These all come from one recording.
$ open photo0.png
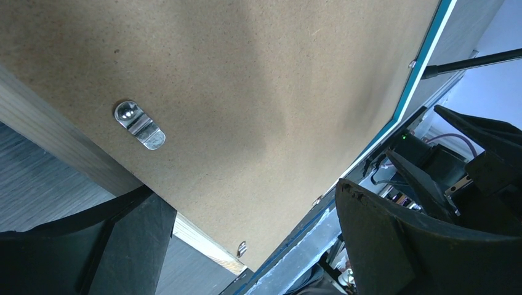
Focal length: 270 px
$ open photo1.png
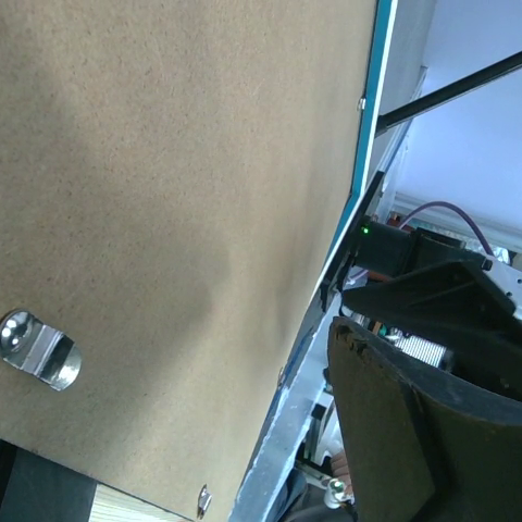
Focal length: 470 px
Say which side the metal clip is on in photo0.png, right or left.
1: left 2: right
1
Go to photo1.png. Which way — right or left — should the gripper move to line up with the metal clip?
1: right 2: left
2
